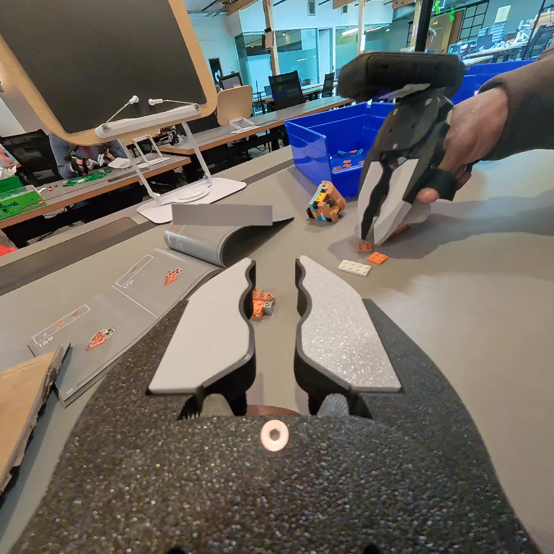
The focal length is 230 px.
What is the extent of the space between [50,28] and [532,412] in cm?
73.8

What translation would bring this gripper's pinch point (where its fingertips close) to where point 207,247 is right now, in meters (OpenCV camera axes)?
(-0.088, -0.028, 0.148)

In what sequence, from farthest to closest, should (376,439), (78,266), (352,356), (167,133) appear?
(167,133), (78,266), (352,356), (376,439)

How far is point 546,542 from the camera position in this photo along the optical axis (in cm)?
10.4

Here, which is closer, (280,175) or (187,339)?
(187,339)

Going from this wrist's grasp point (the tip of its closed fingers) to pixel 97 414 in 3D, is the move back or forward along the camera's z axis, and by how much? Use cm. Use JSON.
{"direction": "back", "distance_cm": 8.7}

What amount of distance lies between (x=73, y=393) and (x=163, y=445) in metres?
0.217

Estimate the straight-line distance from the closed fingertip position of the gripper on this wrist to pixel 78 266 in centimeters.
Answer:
39.7

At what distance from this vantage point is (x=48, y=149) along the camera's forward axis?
2.584 m

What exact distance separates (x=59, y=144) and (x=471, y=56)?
711.1 cm

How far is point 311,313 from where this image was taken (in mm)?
87

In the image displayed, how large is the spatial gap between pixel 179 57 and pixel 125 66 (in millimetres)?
112

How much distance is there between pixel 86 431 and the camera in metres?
0.054

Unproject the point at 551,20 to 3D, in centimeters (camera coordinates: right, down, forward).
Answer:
(448.6, -420.3, 380.2)

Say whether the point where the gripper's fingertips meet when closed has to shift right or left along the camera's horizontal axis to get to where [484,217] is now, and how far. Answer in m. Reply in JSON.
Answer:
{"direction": "right", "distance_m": 0.268}

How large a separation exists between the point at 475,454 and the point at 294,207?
1.327 ft

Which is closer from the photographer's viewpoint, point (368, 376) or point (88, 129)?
point (368, 376)

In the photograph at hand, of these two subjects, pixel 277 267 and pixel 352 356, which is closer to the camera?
pixel 352 356

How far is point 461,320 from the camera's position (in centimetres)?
19.3

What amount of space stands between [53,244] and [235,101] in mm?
1898

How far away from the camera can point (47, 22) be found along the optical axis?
0.367 meters

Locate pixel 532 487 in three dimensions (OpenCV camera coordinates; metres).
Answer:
(0.128, 0.106, 0.116)

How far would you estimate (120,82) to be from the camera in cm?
43.1

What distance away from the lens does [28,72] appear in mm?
363

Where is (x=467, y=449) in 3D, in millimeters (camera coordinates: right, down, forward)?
(42, 38, 51)

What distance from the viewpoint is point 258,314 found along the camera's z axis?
0.738 feet

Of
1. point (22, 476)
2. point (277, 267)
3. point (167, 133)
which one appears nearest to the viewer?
point (22, 476)
